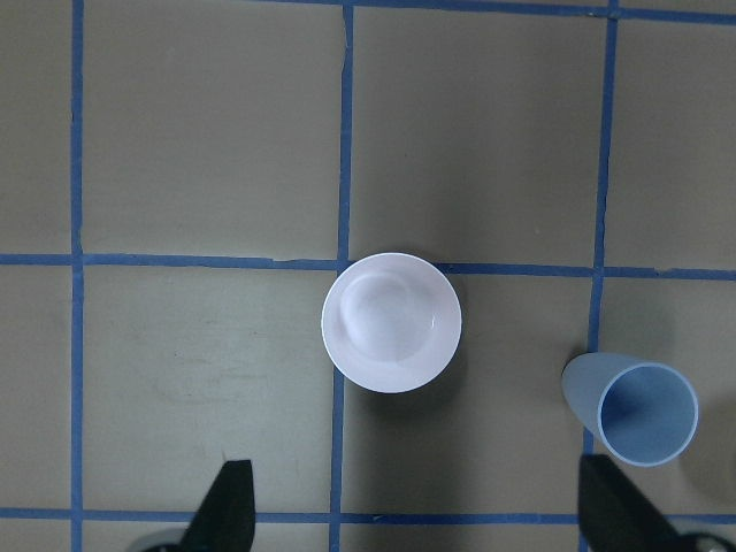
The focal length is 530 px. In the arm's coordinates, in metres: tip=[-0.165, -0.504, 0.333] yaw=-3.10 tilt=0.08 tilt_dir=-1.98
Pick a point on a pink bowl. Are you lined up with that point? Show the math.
Pink bowl: at (392, 322)
Spot straight below the gripper: (373, 326)
Offset right in the picture ≈ 0.019 m
Offset up in the picture ≈ 0.004 m
Picture right, in the arm's axes = (cos(yaw), sin(yaw)) = (cos(-3.10), sin(-3.10)) = (-0.999, -0.042)
Picture up, in the arm's axes = (-sin(yaw), cos(yaw)) = (0.042, -0.999)
Move = offset right × picture right + offset up × picture up = 0.019 × (-0.999, -0.042) + 0.004 × (0.042, -0.999) = (-0.019, -0.005) m
New position = tip + move = (-0.165, -0.504) + (-0.019, -0.005) = (-0.184, -0.509) m
Distance to move = √((-0.019)² + (-0.005)²) = 0.01965 m
Lined up (within 0.02 m)? 0.01965 < 0.02, so yes
